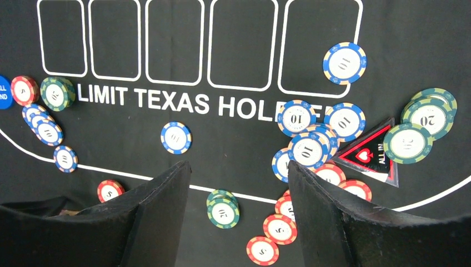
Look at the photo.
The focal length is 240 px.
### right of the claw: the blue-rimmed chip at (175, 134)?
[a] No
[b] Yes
[a] No

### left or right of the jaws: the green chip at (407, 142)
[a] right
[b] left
[a] right

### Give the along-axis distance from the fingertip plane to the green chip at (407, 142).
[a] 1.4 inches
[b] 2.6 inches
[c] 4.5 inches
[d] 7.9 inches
[b] 2.6 inches

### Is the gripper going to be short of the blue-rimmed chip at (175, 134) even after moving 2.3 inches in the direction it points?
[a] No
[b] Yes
[b] Yes

